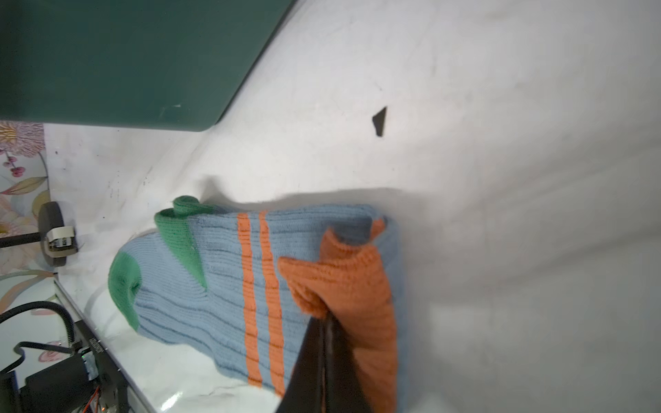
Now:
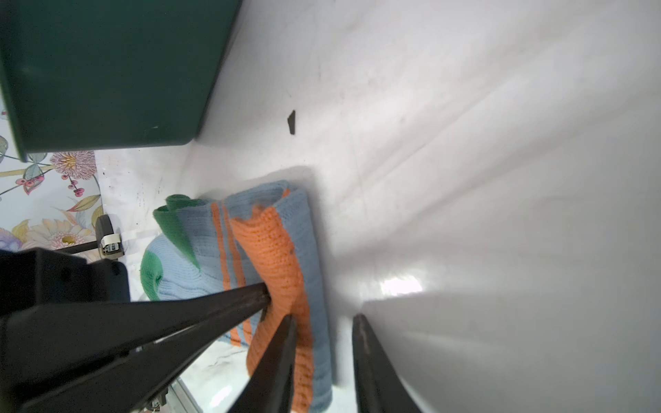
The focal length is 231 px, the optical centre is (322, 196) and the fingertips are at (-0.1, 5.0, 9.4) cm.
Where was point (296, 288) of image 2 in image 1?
[388, 343]
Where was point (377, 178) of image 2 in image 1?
[512, 203]
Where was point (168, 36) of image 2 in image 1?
out of view
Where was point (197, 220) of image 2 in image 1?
[214, 231]
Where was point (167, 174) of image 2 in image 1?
[161, 164]
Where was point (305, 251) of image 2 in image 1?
[402, 299]
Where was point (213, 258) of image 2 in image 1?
[231, 278]
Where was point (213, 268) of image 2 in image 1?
[230, 291]
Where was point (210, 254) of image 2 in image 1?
[227, 273]
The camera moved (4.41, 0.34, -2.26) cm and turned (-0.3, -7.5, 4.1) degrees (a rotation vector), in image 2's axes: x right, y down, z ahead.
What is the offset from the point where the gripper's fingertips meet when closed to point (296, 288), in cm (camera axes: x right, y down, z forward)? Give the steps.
Same point in image 1: (388, 343)
Lens distortion: small
With the camera's turn undone = (388, 343) rotated by (0.3, 7.5, -4.1) degrees = (433, 342)
Shift in x = 433 - 296 = 137 px
Pixels from centre = 433 - 322 = 111 px
Depth = (focal length * move right - pixels from centre * move ahead) / shift = (231 * 4.41 - 111 * (-2.26)) / 137 = (1018.71 - (-250.86)) / 137 = 1269.57 / 137 = 9.3 cm
Right of the camera ≈ -1.0 cm
Down from the camera ≈ 3.5 cm
Offset = (right, down, depth) - fingertips = (-1.0, 3.5, 9.3) - (-0.1, 5.0, 9.4) = (-0.9, -1.5, -0.1) cm
Is that point where the fingertips would close? maybe
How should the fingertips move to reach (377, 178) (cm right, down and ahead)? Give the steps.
Same point in image 1: (512, 203)
Lens distortion: small
With the camera's turn undone = (512, 203) rotated by (0.3, 7.5, -4.1) degrees = (569, 186)
Shift in x = 569 - 377 = 192 px
Pixels from centre = 569 - 322 = 247 px
Depth = (focal length * move right - pixels from centre * move ahead) / shift = (231 * 4.41 - 247 * (-2.26)) / 192 = (1018.71 - (-558.22)) / 192 = 1576.93 / 192 = 8.2 cm
Right of the camera = (x - centre x) * depth / focal length = (377 - 322) * 8.2 / 231 = 2.0 cm
Down from the camera = (y - centre y) * depth / focal length = (178 - 196) * 8.2 / 231 = -0.6 cm
Offset = (right, down, depth) - fingertips = (2.0, -0.6, 8.2) - (-0.1, 5.0, 9.4) = (2.1, -5.6, -1.2) cm
Is that point where the fingertips would close? no
